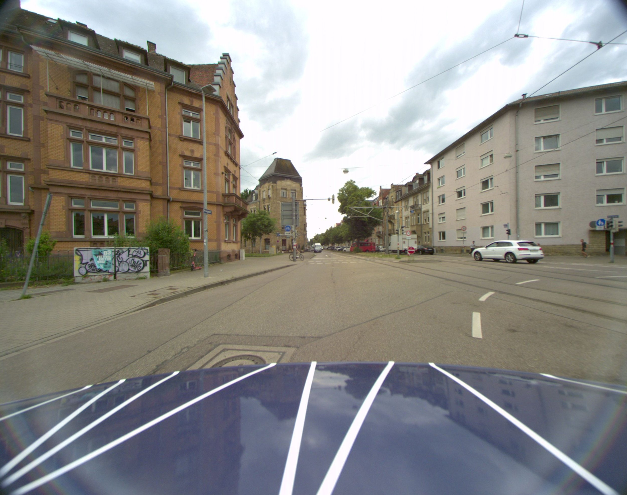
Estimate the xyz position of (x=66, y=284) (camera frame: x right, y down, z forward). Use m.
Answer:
(-9.63, 1.43, 8.97)

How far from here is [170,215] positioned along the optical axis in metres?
16.0

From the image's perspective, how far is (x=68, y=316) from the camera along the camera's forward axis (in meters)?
5.53

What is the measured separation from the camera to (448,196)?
34.4 meters

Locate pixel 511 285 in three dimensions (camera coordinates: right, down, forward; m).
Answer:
(7.62, 1.44, 8.79)

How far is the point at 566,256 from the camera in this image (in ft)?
73.7

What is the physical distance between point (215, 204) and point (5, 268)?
1057 centimetres

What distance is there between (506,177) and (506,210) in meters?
3.42

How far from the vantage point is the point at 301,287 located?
9.20m

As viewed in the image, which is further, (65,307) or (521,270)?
(521,270)

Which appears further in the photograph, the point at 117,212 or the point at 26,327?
the point at 117,212

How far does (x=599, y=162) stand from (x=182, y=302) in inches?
1414

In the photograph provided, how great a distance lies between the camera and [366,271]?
14.3 metres

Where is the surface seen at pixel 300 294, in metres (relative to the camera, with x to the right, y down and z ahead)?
(-0.44, 1.62, 7.94)

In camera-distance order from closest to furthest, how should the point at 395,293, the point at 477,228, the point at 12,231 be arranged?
the point at 395,293 → the point at 12,231 → the point at 477,228

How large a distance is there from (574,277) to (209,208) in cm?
2120

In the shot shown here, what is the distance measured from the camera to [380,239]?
6617cm

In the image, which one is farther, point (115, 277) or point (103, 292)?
point (115, 277)

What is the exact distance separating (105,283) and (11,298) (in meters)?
2.31

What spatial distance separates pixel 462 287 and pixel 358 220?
29.2 m

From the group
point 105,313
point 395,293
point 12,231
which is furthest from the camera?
point 12,231

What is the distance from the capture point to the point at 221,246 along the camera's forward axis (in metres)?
17.9

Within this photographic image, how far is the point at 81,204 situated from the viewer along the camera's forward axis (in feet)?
42.4
